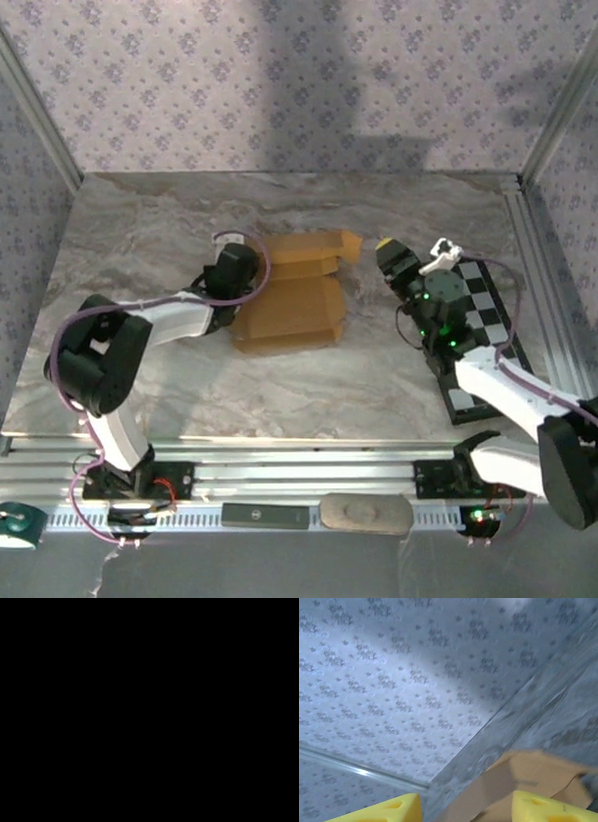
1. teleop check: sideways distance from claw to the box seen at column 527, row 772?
63 mm to the right
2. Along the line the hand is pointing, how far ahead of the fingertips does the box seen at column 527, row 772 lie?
113 mm
